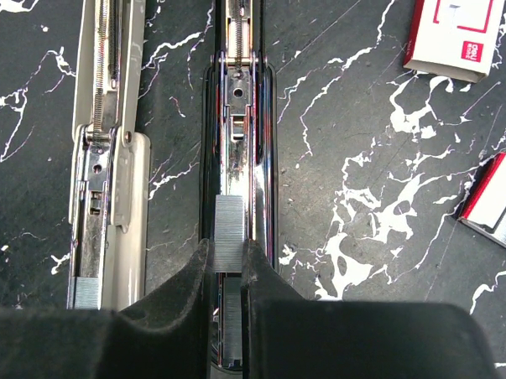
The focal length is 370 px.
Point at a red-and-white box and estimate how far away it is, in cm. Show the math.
Position in the image: (455, 24)
Edges: (411, 26), (495, 42)
Span in the image = √((495 − 411)² + (42 − 26)²) = 86 px
True span ≈ 4.1 cm
Depth = focal length × true span ÷ span in the image = 370 × 4.1 ÷ 86 = 17.6 cm
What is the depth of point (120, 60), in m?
0.172
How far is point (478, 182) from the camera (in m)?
0.186
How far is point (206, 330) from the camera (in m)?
0.099
